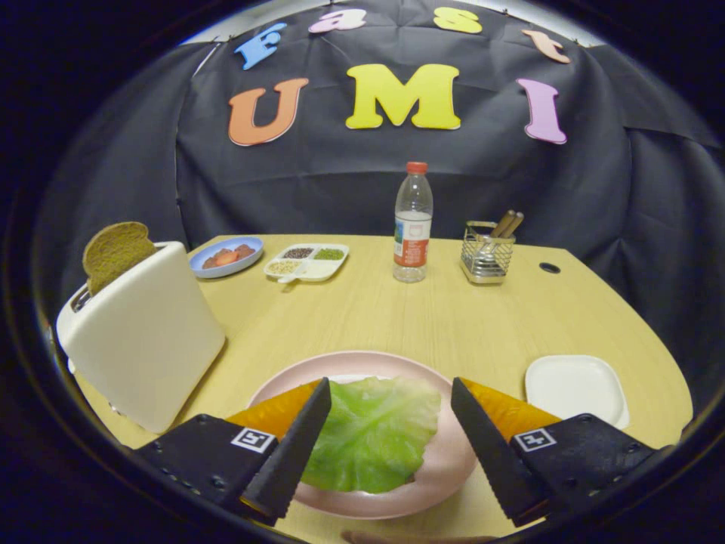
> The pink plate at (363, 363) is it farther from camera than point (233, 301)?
No
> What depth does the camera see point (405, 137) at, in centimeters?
63.0 cm
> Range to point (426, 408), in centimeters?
17.0 cm
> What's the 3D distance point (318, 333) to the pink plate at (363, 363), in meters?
0.096 m
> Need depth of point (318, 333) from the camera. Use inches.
12.5 in
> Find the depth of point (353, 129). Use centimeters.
64.3 cm
